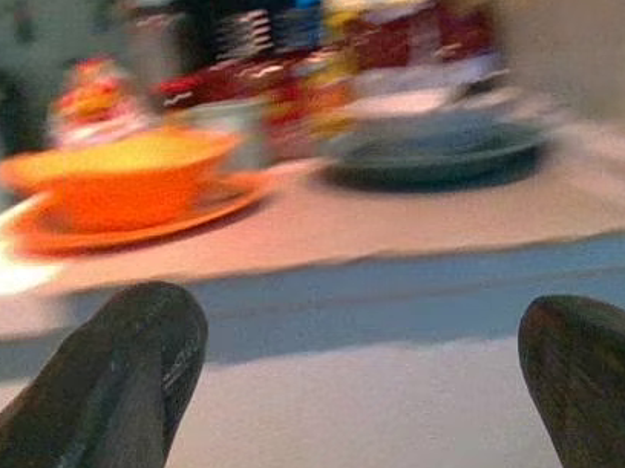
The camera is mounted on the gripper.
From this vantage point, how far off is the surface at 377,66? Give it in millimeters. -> 689mm.
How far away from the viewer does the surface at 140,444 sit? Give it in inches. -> 2.9in.
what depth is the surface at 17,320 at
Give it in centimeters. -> 37.1cm.
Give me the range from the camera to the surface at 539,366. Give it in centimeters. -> 9.7cm.
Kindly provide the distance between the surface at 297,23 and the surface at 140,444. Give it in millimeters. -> 875mm.
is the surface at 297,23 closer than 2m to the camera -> Yes.
